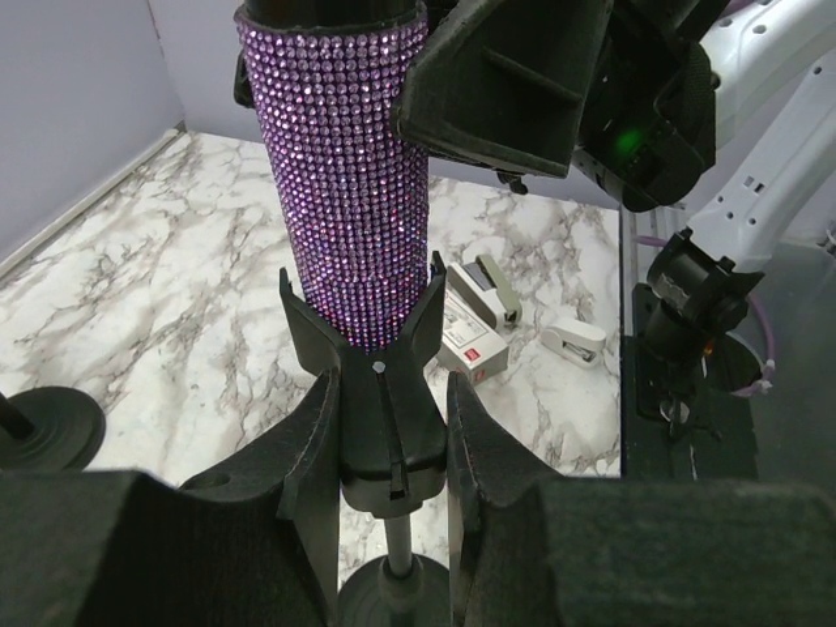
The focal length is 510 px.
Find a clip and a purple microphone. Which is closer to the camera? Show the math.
Clip: pixel (576, 340), depth ≈ 53.7 cm
Purple microphone: pixel (327, 62), depth ≈ 10.3 cm
Depths: 10.3 < 53.7
Closer: purple microphone
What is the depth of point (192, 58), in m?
0.80
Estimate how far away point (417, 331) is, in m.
0.15
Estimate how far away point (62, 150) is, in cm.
66.9
